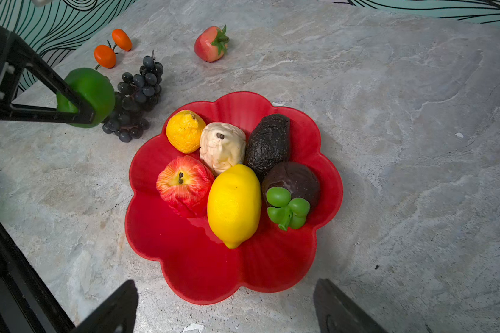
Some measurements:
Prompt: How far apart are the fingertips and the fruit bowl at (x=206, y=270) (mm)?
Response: ~131 millimetres.

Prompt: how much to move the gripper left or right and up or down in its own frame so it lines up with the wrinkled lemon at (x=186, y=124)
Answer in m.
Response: Left: 0.050 metres, up: 0.027 metres.

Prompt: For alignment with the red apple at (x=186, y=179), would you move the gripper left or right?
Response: Left.

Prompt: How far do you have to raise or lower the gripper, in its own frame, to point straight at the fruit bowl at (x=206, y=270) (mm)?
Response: Down: 94 millimetres.

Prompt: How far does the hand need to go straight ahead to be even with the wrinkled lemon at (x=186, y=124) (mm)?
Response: ~202 millimetres.

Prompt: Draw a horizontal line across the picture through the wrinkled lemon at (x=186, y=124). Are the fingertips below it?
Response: Yes.

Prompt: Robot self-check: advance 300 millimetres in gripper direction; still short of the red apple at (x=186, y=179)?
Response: No.

